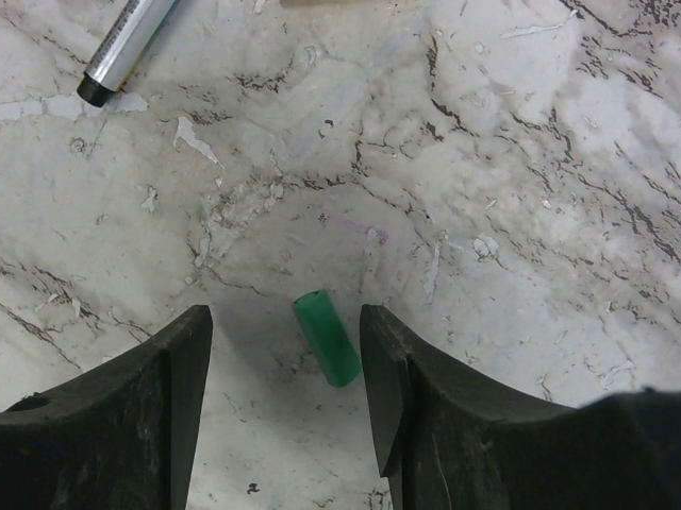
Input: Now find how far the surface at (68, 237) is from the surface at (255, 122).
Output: Around 7.9 cm
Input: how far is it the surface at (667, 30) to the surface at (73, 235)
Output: Around 19.0 cm
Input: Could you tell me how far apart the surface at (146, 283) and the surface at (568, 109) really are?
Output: Around 14.3 cm
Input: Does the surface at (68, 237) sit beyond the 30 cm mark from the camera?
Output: No
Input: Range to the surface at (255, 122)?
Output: Around 14.2 cm
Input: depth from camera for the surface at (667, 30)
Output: Around 12.9 cm
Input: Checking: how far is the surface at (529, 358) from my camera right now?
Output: Around 15.2 cm
